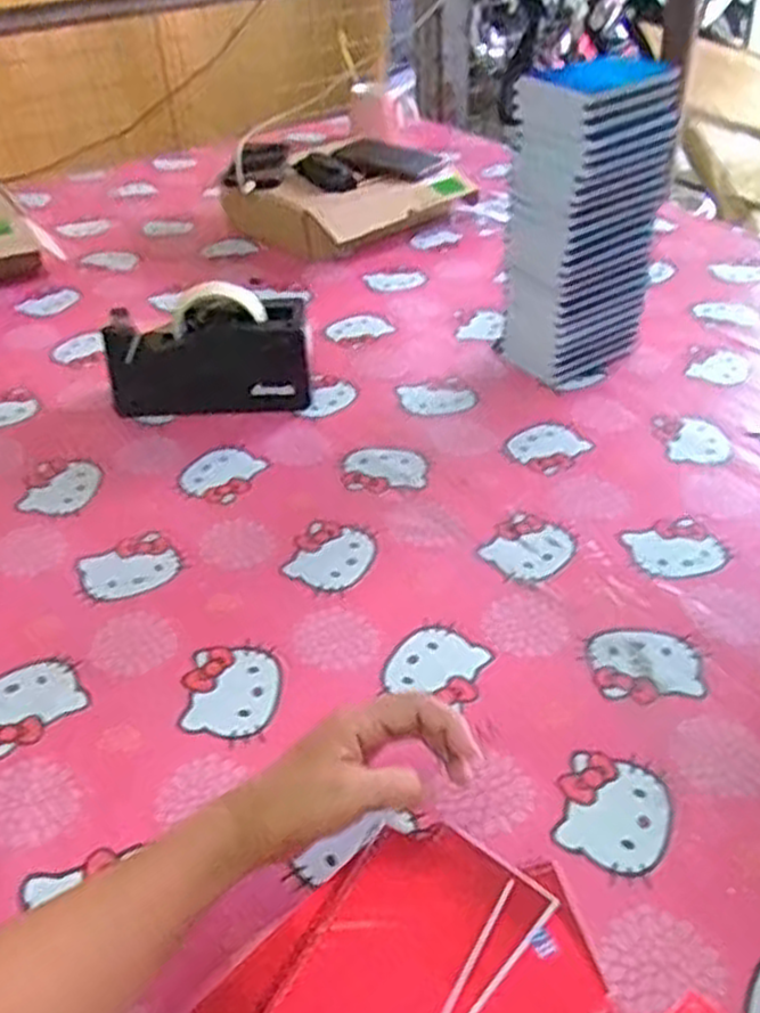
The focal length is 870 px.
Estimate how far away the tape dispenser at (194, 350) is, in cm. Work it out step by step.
Edge pixels: (105, 359), (309, 350)
Physical size ≈ 20.6 cm
Size in pixels = √((309 - 105)² + (359 - 350)²) = 204 px
Depth = focal length · physical size / size in pixels = 870 · 20.6 / 204 = 87.9 cm
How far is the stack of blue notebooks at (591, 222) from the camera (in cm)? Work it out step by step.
Edge pixels: (601, 56), (577, 382)
Physical size ≈ 33.4 cm
Size in pixels = √((601 - 577)² + (382 - 56)²) = 327 px
Depth = focal length · physical size / size in pixels = 870 · 33.4 / 327 = 88.9 cm
